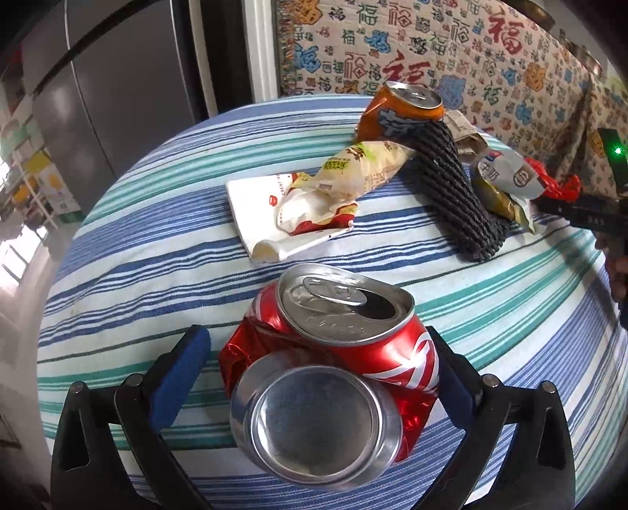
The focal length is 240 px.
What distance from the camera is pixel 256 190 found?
148 millimetres

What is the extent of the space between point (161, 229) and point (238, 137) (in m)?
0.142

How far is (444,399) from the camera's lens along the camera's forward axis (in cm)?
7.5

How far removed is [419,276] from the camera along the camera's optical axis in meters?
0.132

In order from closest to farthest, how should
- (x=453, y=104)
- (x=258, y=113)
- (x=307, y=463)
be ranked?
(x=307, y=463)
(x=258, y=113)
(x=453, y=104)

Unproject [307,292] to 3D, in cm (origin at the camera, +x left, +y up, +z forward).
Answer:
(0.2, -1.1, 8.6)

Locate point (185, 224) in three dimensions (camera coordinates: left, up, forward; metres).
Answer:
(0.090, 0.027, 0.156)

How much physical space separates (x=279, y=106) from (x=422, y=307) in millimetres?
314

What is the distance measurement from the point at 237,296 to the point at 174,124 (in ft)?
2.252

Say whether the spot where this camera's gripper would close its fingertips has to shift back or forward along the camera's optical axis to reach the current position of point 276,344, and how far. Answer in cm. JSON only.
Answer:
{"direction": "back", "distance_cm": 5.0}

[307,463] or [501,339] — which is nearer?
[307,463]

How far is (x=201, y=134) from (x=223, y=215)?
0.167m

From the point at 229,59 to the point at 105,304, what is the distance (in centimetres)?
53.6

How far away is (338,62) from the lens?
407 mm

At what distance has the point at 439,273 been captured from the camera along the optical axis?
0.438 ft

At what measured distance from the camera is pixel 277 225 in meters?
0.146

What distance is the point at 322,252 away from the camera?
142 millimetres

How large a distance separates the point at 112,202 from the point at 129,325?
0.497 ft

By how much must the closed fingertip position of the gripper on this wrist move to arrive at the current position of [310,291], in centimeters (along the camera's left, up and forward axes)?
(0.0, 2.4, -4.5)

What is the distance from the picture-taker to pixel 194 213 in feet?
0.531

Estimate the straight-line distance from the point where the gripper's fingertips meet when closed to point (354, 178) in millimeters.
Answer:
87

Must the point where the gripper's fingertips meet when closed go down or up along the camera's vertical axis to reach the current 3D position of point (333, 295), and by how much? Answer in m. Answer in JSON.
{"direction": "up", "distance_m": 0.023}

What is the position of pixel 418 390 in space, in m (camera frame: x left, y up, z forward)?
(-0.038, -0.046, 0.073)

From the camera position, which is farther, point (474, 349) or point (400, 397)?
point (474, 349)

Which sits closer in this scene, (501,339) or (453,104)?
(501,339)

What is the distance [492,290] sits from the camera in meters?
0.126

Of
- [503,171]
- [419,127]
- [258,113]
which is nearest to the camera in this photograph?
[503,171]
